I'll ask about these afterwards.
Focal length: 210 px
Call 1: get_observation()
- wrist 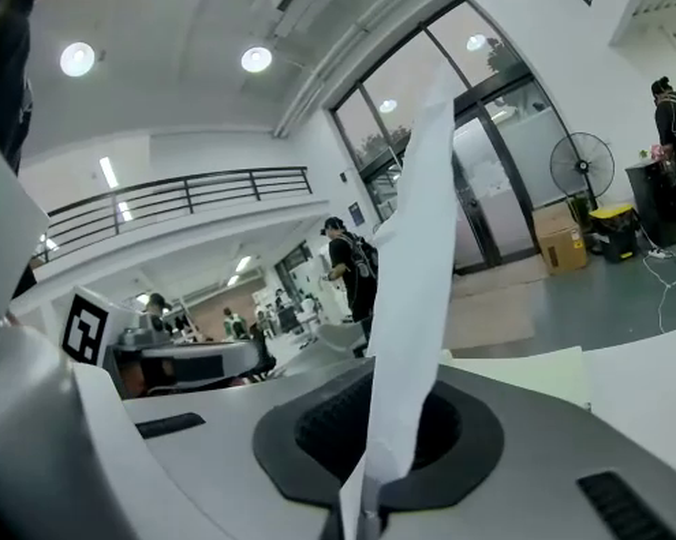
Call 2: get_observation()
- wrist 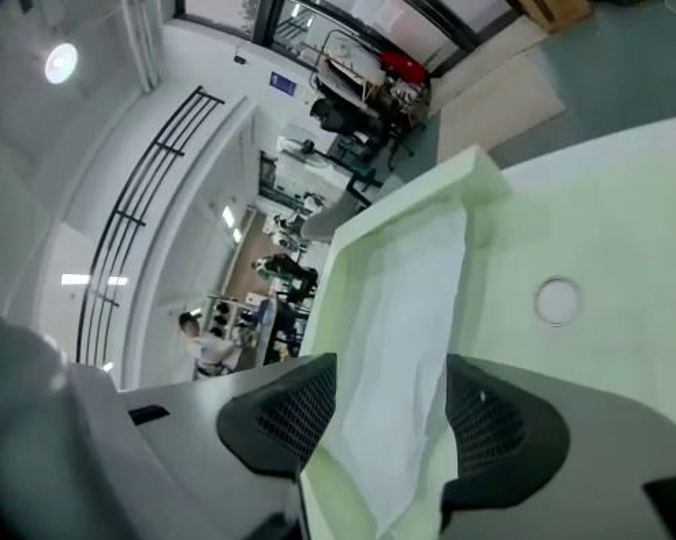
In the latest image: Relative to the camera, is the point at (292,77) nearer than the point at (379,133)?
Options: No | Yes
No
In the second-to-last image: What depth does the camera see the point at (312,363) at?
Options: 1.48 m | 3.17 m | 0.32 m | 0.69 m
3.17 m
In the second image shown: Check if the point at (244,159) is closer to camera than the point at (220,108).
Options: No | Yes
No
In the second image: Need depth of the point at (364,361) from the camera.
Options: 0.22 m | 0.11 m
0.22 m
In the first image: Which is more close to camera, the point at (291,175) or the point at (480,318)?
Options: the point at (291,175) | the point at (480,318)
the point at (480,318)
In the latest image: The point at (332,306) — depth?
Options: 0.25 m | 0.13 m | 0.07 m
0.25 m
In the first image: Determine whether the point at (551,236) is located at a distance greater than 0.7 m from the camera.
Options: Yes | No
Yes
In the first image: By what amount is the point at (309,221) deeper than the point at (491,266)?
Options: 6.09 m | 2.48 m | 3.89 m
2.48 m
